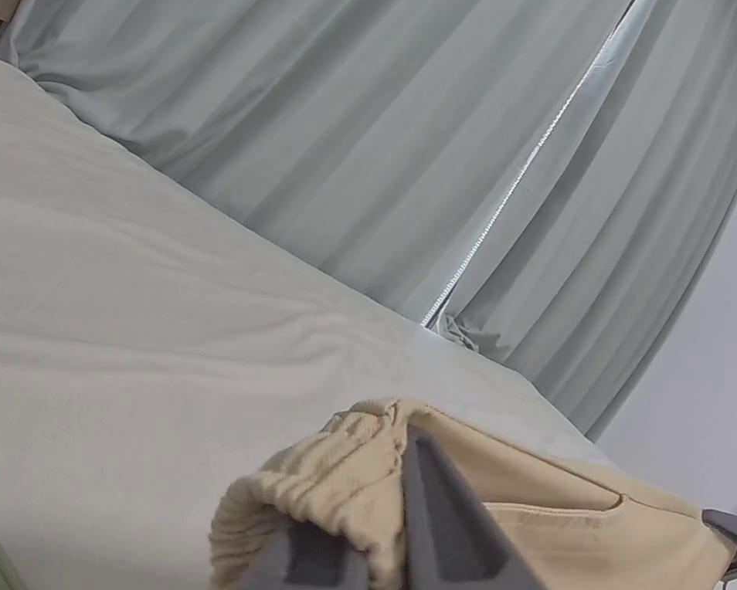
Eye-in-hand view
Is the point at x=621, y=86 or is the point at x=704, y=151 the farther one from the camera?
The point at x=704, y=151.

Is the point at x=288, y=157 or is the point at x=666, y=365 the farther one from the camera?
The point at x=666, y=365.

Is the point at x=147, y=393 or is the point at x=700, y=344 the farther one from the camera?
The point at x=700, y=344.

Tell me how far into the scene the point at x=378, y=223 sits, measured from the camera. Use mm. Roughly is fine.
1124 millimeters.

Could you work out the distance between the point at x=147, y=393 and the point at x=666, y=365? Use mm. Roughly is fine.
2269 millimeters.

